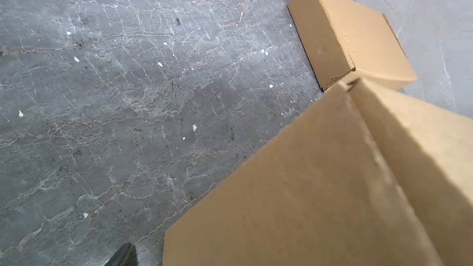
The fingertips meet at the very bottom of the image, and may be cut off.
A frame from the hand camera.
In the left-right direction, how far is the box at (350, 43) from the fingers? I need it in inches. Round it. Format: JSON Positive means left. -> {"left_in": -9}
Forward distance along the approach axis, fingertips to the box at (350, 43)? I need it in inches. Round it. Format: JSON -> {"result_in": 12}
